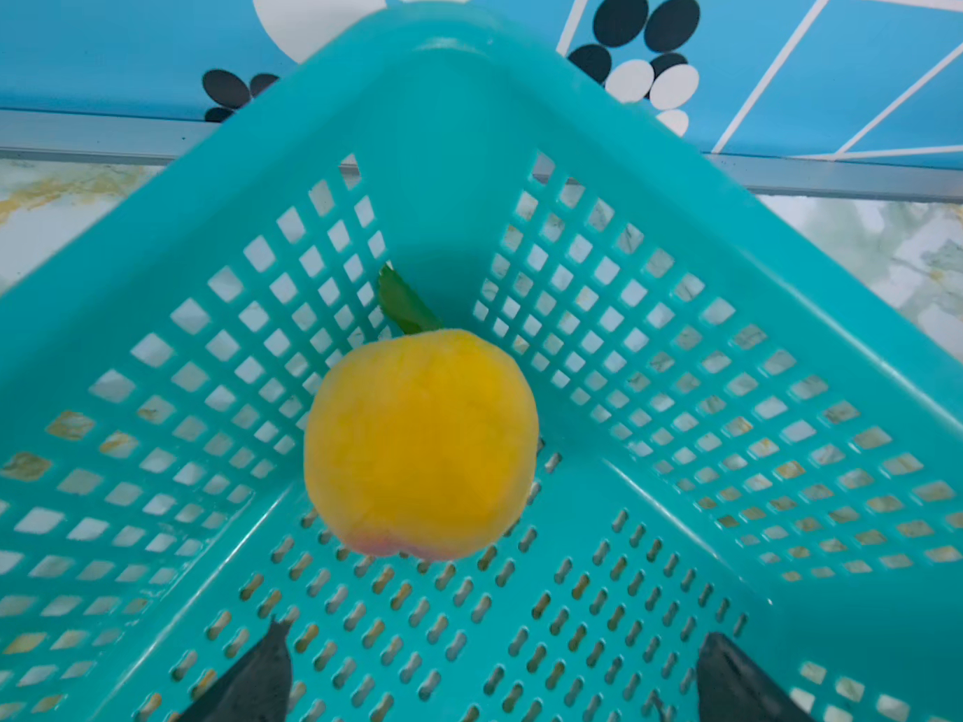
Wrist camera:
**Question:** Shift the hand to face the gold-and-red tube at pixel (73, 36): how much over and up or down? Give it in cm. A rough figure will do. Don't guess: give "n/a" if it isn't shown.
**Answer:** n/a

**Question:** Point to a green leaf, then give the depth in cm. Don't guess: give "n/a" if it isn't shown.
**Answer:** (404, 305), 18 cm

